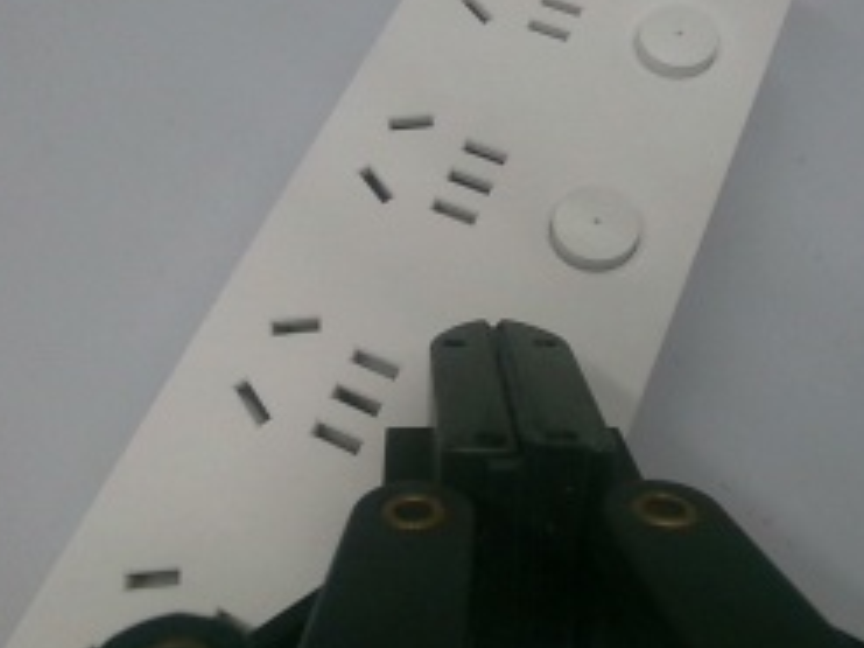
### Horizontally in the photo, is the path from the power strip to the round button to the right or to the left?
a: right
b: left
a

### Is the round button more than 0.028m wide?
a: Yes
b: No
b

